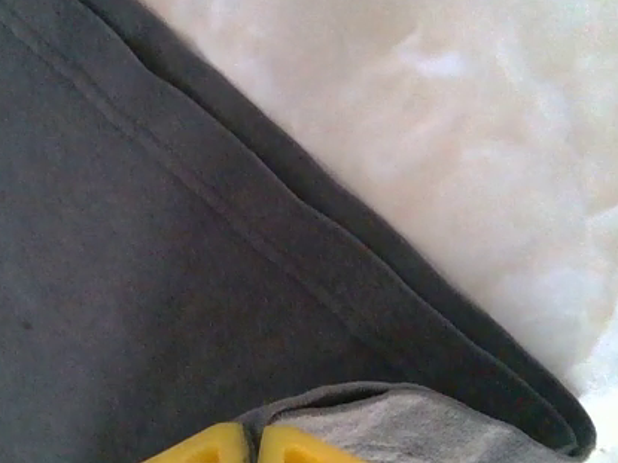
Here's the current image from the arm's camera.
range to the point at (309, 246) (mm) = 172
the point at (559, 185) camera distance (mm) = 156
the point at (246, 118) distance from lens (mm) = 167
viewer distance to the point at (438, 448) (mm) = 167
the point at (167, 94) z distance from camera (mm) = 170
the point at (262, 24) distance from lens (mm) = 160
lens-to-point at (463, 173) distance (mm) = 159
